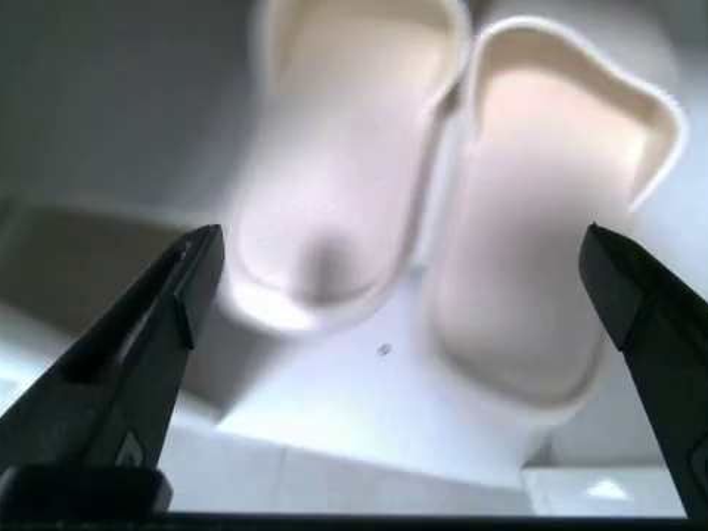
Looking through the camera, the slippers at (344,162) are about 7.5 inches away.
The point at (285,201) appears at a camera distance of 7.3 inches.
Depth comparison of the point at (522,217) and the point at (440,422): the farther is the point at (440,422).
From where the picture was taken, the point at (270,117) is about 8.0 inches away.
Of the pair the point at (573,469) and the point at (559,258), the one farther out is the point at (573,469).
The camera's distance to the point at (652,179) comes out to 7.3 inches.
